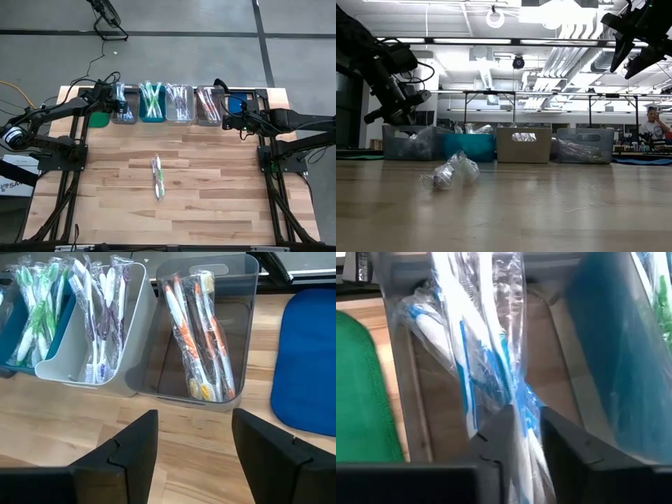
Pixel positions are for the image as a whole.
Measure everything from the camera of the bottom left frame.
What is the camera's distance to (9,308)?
17.56 inches

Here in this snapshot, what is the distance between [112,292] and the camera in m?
0.347

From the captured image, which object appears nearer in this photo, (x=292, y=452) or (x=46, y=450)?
(x=292, y=452)

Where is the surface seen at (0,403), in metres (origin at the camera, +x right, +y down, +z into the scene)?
(-0.319, 0.049, 0.442)

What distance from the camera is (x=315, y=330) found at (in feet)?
0.955

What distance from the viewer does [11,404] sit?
1.420 feet

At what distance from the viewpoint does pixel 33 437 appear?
0.387 meters

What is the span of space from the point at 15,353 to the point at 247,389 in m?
0.379

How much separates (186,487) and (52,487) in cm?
27.4

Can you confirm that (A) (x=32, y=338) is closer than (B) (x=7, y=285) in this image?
Yes

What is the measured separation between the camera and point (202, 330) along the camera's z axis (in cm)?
30.4

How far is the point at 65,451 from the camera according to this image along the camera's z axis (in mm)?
357

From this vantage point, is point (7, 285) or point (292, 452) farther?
point (7, 285)

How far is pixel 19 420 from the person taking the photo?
0.411 m

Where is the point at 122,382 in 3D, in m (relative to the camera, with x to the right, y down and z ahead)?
(-0.058, 0.006, 0.298)

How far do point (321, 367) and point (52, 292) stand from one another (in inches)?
17.01

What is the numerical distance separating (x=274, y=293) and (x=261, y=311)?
37mm
